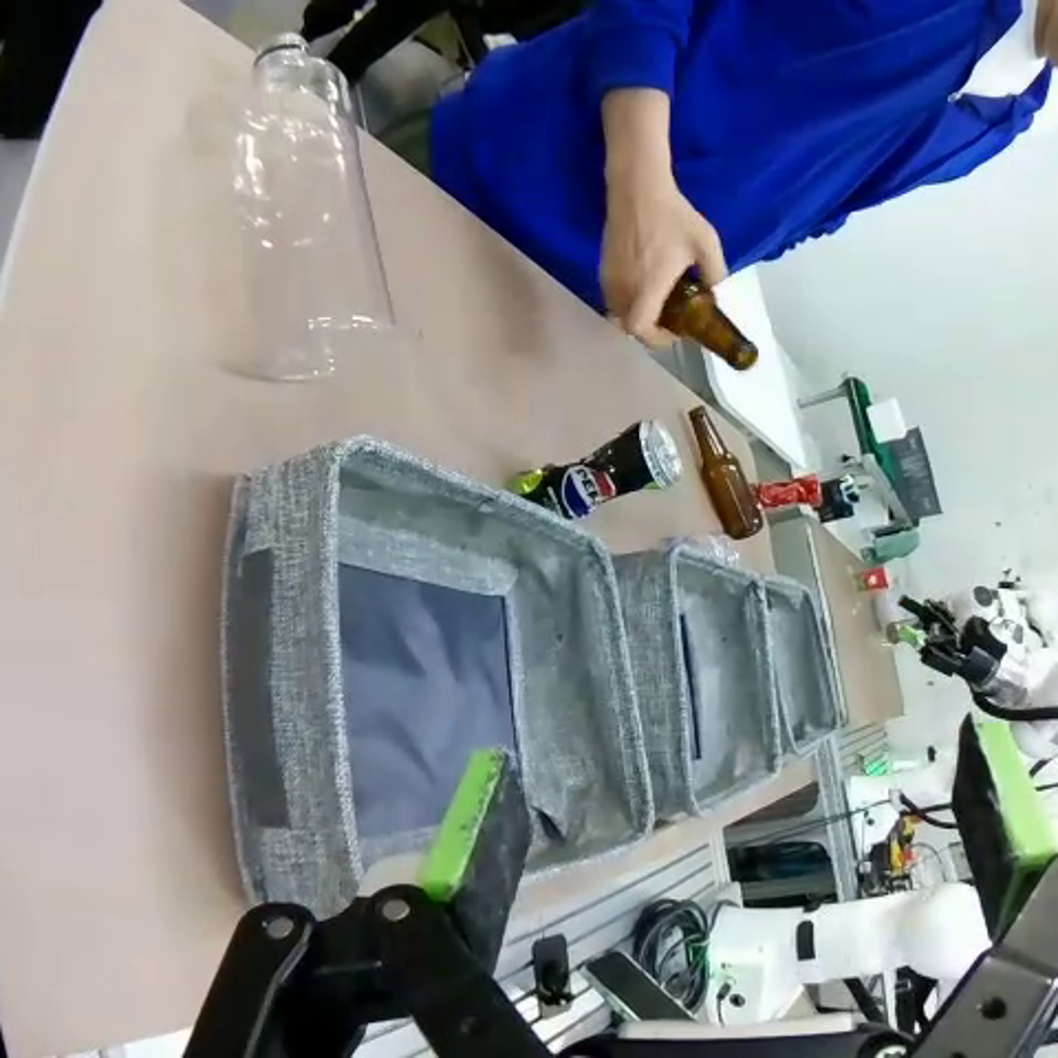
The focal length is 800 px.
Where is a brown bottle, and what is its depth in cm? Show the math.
Location: (724, 474)
Endpoints: (694, 408), (749, 536)
Apparent size = sqrt((749 - 694)^2 + (536 - 408)^2) = 139 px
True size ≈ 19.4 cm
Distance = focal length * true size / apparent size = 800 * 19.4 / 139 = 111.7 cm
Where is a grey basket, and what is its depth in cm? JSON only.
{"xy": [287, 710], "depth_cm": 33.2}
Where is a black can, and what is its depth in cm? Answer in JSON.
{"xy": [640, 461], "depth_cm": 58.7}
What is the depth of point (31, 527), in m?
0.283
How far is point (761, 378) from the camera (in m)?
1.636
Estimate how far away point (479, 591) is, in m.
0.554
